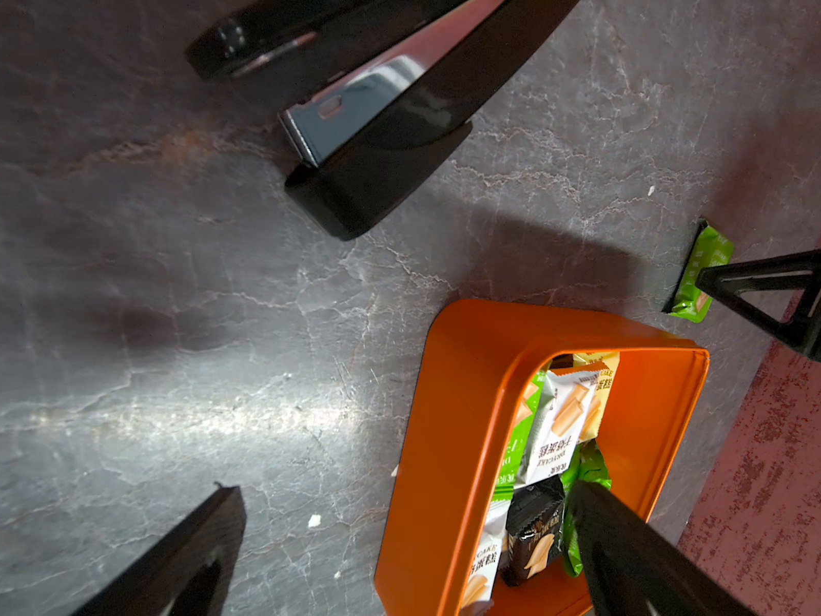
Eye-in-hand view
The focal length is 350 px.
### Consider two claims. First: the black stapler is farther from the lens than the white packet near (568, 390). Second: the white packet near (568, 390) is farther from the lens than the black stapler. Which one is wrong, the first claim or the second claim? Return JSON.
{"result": "the first claim"}

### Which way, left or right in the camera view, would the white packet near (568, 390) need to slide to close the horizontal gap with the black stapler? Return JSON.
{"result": "left"}

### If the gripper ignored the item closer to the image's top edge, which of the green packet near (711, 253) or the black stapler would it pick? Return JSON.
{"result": "the green packet"}

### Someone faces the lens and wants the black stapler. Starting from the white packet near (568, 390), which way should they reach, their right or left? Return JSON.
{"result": "right"}

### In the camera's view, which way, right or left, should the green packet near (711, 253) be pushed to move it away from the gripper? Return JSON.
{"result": "right"}

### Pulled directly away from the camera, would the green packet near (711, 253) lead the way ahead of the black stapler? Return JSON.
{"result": "yes"}

